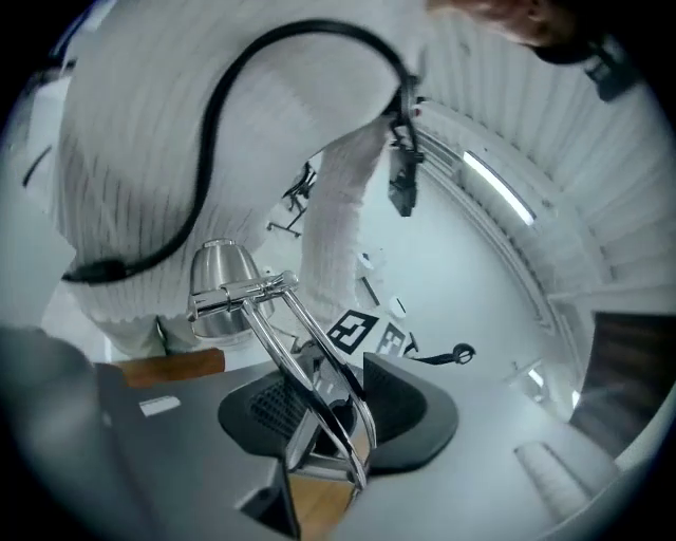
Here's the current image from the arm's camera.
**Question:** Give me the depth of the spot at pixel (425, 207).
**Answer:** About 270 cm.

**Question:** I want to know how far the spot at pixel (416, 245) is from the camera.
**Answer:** About 272 cm.

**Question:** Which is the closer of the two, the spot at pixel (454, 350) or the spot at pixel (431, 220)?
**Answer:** The spot at pixel (454, 350).

